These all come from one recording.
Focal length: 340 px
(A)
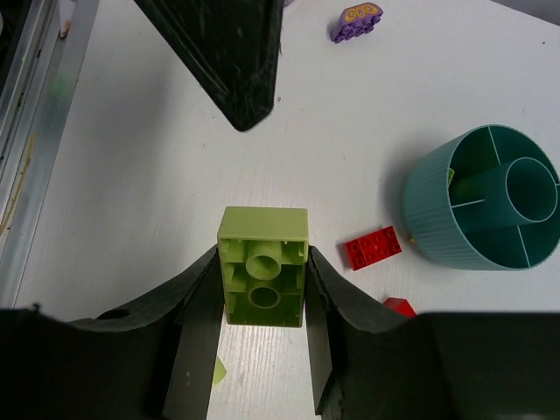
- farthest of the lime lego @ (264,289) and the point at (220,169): The point at (220,169)
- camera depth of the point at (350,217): 15.5 in
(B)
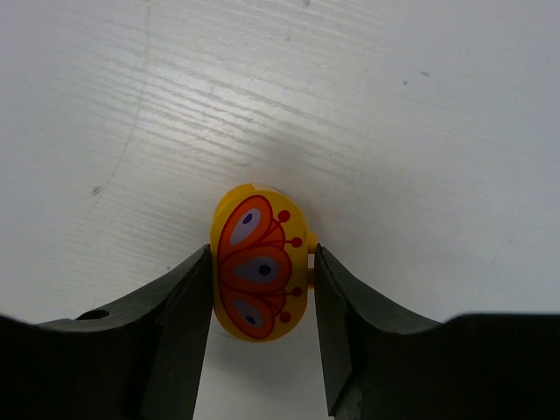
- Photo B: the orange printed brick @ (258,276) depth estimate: 5.3 in
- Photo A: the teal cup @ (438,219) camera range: 13.1 in
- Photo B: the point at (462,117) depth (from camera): 6.4 in
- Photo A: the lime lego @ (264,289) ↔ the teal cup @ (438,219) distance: 10.4 in
